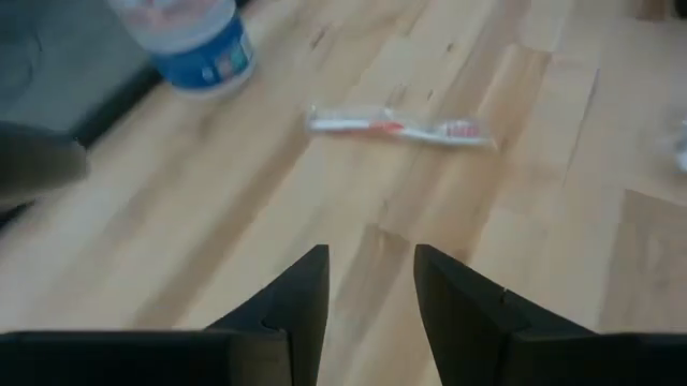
Query: To get the tool pointing straight at the thin white-and-red wrapped stick at (399, 124), which way do I go and by how much? Answer in inches.
Result: 1.7 inches right; 0.1 inches up
Query: how much further does the gripper need to advance to be level with the thin white-and-red wrapped stick at (399, 124)
Answer in inches.
Result: Roughly 10.1 inches
